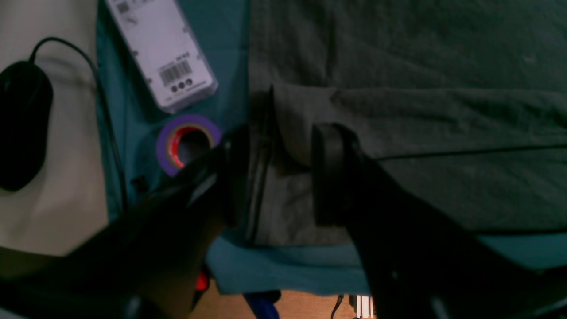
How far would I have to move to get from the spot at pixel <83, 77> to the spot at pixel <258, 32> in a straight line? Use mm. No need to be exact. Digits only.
155
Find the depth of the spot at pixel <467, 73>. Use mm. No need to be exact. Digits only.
189
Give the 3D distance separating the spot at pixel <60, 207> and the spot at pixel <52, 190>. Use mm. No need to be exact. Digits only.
16
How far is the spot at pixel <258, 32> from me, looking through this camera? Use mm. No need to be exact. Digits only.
195
